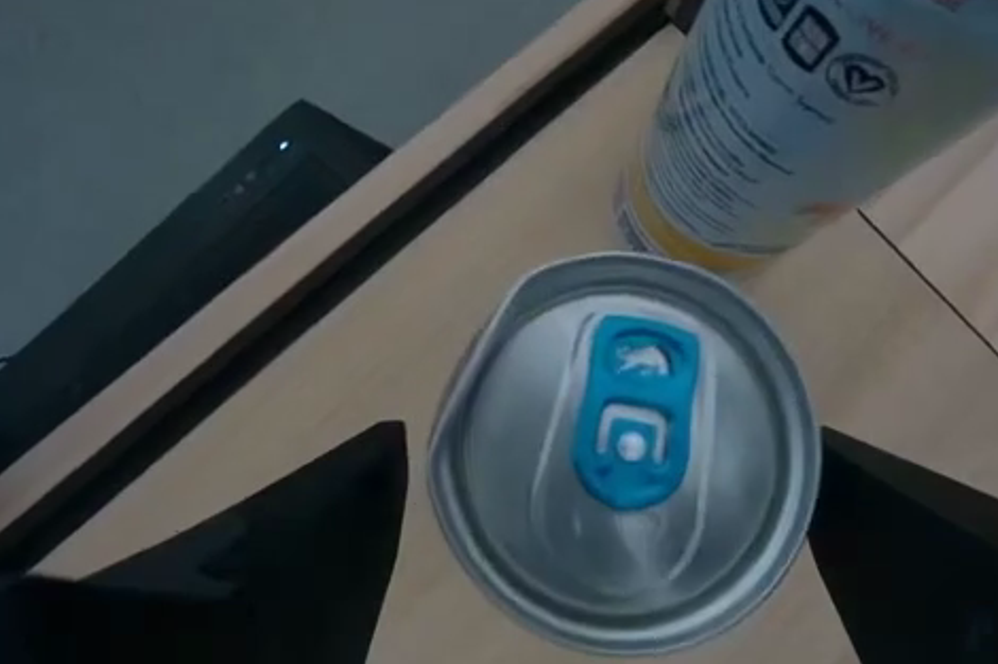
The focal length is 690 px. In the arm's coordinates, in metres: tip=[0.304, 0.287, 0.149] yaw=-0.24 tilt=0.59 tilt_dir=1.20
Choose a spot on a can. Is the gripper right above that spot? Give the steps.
Can: pixel (625, 444)
Where the gripper would land: (620, 463)
Gap right in the image ≈ -0.004 m
Gap up in the image ≈ 0.000 m
Image right, in the arm's axes = (cos(yaw), sin(yaw)) = (cos(-0.24), sin(-0.24)) = (0.971, -0.238)
Image up, in the arm's axes = (-sin(yaw), cos(yaw)) = (0.238, 0.971)
Move = gap right × image right + gap up × image up = -0.004 × (0.971, -0.238) + 0.000 × (0.238, 0.971) = (-0.004, 0.001) m
Goal = tip + move = (0.304, 0.287) + (-0.004, 0.001) = (0.300, 0.288) m
Distance to move = √((-0.004)² + 0.001²) = 0.004 m
Lined up (within 0.02 m)? 0.004 < 0.02, so yes
